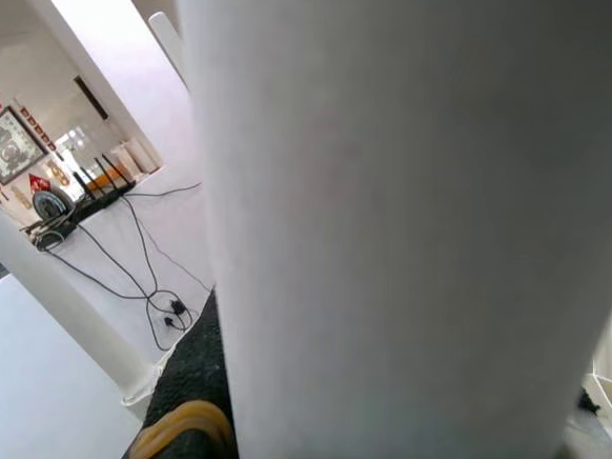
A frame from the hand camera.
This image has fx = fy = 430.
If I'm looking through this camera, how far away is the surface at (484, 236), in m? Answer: 0.045 metres.
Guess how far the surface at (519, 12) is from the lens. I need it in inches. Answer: The depth is 1.5 inches.
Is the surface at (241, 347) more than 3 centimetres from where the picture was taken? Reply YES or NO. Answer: YES.
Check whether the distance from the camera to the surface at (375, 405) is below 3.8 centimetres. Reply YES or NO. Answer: NO.
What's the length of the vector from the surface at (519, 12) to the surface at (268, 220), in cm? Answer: Close to 3.2 centimetres.
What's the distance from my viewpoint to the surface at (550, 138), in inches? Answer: Approximately 1.6 inches.
